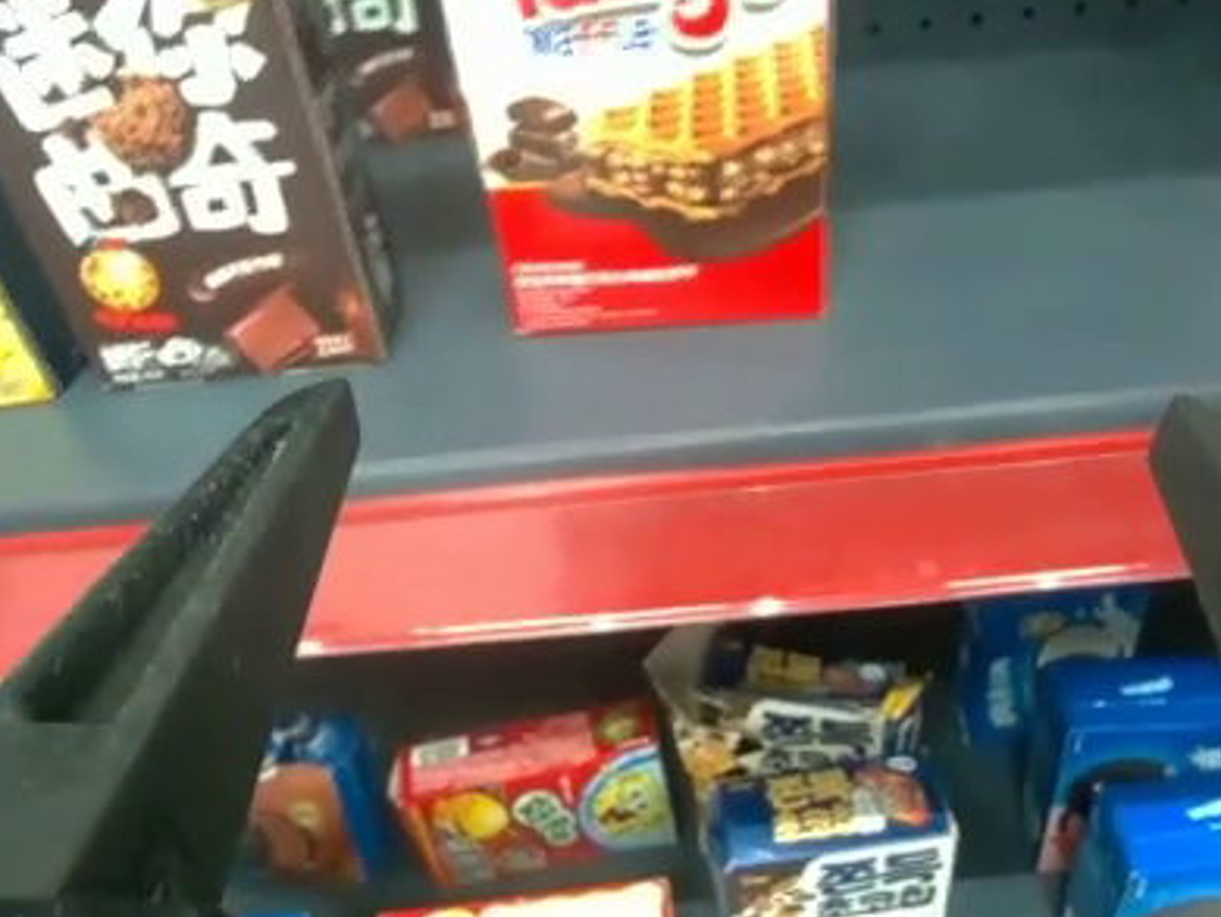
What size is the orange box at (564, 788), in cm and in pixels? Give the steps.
Physical size ≈ 15.2 cm
Edge pixels: (401, 819), (662, 770)
Size in the image = √((662 − 401)² + (819 − 770)²) = 266 px
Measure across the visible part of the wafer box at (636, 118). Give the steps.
Physical size ≈ 9.6 cm
Edge pixels: (471, 118), (828, 118)
Size in the image = 828 − 471 = 357 px
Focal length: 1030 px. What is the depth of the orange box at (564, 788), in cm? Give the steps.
Depth = focal length × physical size ÷ size in the image = 1030 × 15.2 ÷ 266 = 58.9 cm
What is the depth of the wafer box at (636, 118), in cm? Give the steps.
Depth = focal length × physical size ÷ size in the image = 1030 × 9.6 ÷ 357 = 27.7 cm
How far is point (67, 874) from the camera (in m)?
0.065
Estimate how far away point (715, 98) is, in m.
0.273
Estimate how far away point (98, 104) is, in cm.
26.2
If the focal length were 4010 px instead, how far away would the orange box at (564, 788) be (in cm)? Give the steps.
Depth = focal length × physical size ÷ size in the image = 4010 × 15.2 ÷ 266 = 229.1 cm
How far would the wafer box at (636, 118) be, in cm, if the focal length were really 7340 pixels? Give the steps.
Depth = focal length × physical size ÷ size in the image = 7340 × 9.6 ÷ 357 = 197.4 cm
